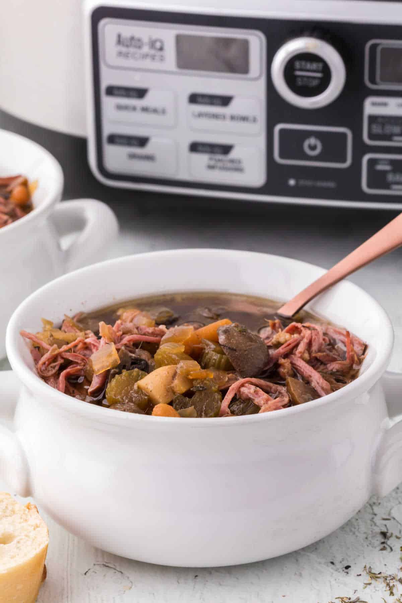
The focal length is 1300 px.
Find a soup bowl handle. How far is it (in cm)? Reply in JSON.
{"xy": [87, 229], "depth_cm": 58.6}
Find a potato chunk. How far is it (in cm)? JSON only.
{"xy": [159, 385], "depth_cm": 44.6}
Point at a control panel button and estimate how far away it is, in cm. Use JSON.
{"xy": [312, 145], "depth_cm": 58.3}
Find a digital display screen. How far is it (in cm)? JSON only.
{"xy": [212, 54], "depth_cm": 57.0}
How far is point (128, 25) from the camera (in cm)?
57.4
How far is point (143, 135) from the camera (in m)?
0.599
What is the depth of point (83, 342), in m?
0.476
